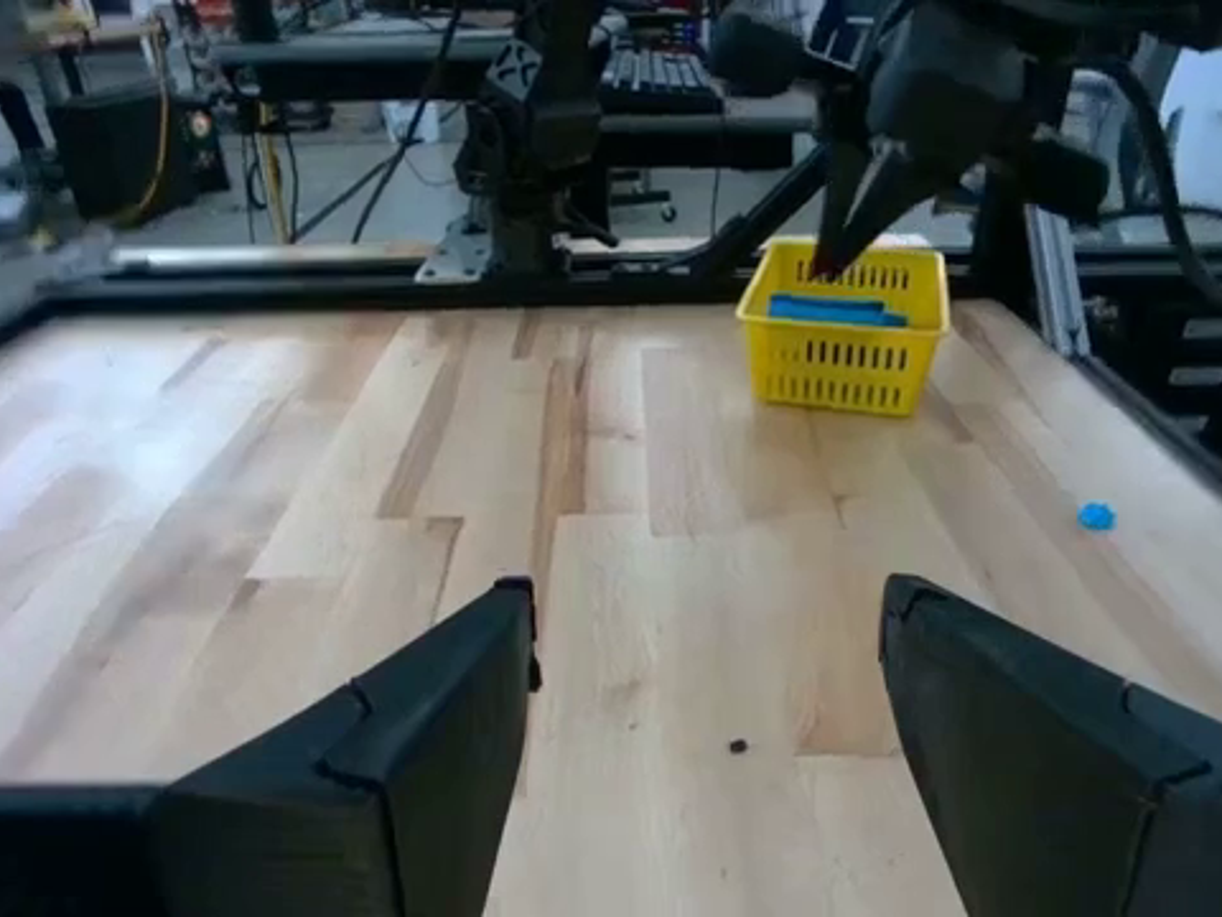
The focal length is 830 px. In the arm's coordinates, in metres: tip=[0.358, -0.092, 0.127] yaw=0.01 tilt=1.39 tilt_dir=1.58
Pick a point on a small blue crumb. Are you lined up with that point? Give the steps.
Small blue crumb: at (1098, 518)
Going straight down, the gripper lands: below the image
Offset right in the image ≈ 0.199 m
Offset up in the image ≈ 0.228 m
Image right, in the arm's axes = (cos(yaw), sin(yaw)) = (cos(0.01), sin(0.01)) = (1.000, 0.010)
Image up, in the arm's axes = (-sin(yaw), cos(yaw)) = (-0.010, 1.000)
Move = offset right · image right + offset up · image up = 0.199 · (1.000, 0.010) + 0.228 · (-0.010, 1.000) = (0.197, 0.230) m
Goal = tip + move = (0.358, -0.092) + (0.197, 0.230) = (0.555, 0.138) m
Distance to move = √(0.197² + 0.230²) = 0.303 m
Lined up (within 0.02 m)? 0.303 ≥ 0.02, so no
